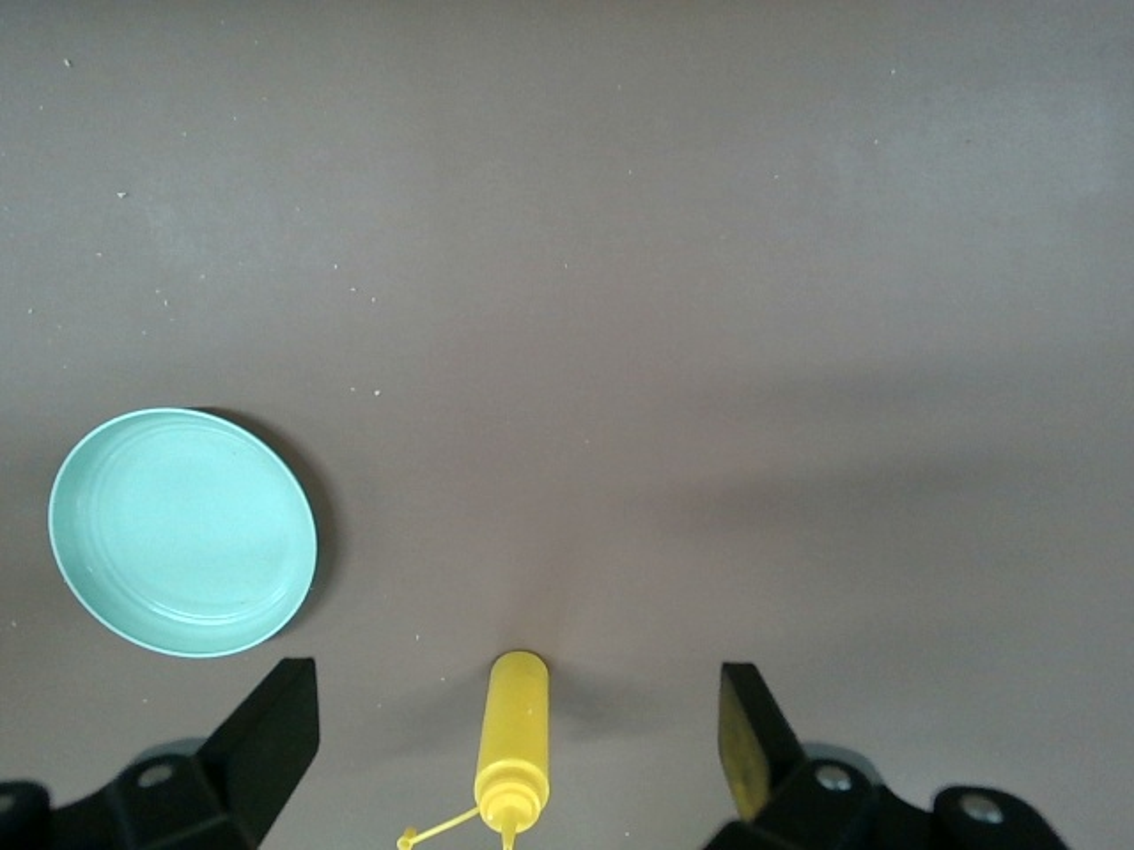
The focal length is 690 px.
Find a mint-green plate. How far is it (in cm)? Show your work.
Location: (179, 521)
Opposite edges: (87, 437), (278, 629)
Size in the image = sqrt((278 - 87)^2 + (629 - 437)^2) = 271 px
True size: about 19.9 cm
Depth = focal length * true size / size in the image = 690 * 19.9 / 271 = 50.7 cm
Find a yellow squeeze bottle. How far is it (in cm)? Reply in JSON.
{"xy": [509, 788], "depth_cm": 40.7}
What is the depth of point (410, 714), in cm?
57.5
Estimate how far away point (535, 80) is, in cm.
46.7
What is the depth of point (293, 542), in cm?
53.0
